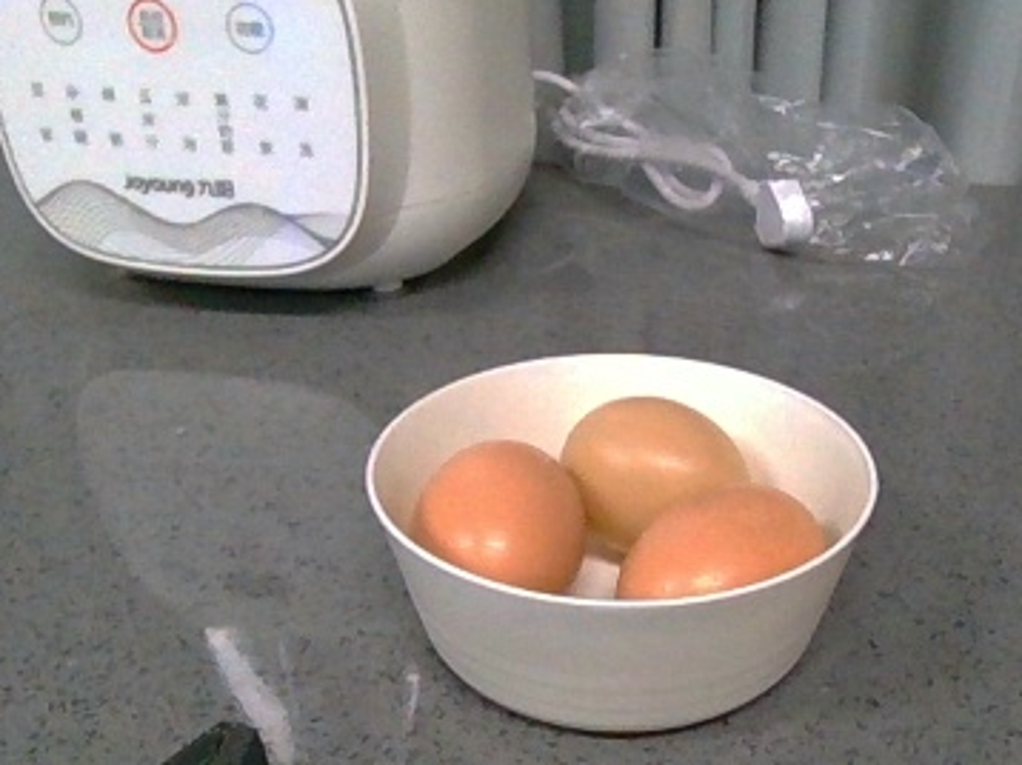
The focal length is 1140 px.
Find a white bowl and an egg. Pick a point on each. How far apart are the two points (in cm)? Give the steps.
White bowl: pixel (583, 660), depth ≈ 23.5 cm
Egg: pixel (501, 506), depth ≈ 26.8 cm
Difference across the image ≈ 3.8 cm
Depth difference = 26.8 - 23.5 = 3.3 cm
Distance = √(difference across the image² + depth difference²) = √(3.8² + 3.3²) = 5.0 cm
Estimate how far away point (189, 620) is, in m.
0.294
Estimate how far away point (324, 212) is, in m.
0.432
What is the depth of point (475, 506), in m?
0.268
